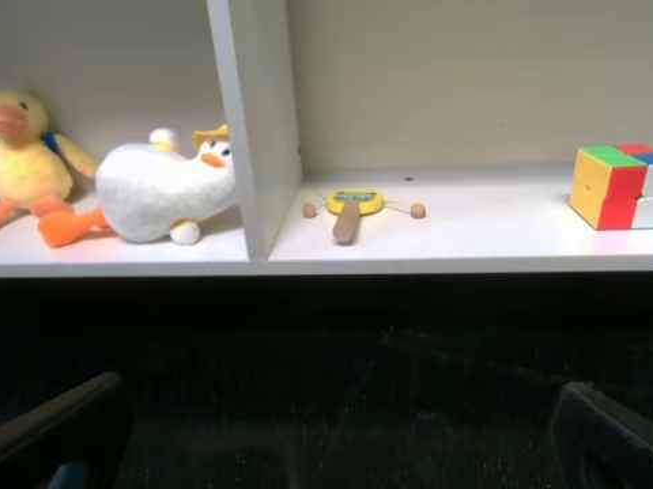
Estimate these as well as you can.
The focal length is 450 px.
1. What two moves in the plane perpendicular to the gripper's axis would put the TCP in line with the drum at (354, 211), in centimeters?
right by 0.5 centimeters, then down by 7.0 centimeters
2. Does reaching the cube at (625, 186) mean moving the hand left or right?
right
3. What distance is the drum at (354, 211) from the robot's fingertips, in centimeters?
26.7 centimeters
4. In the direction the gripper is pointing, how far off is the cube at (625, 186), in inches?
8.8 inches
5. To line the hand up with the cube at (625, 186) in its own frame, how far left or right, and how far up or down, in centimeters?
right by 19.4 centimeters, then down by 3.5 centimeters
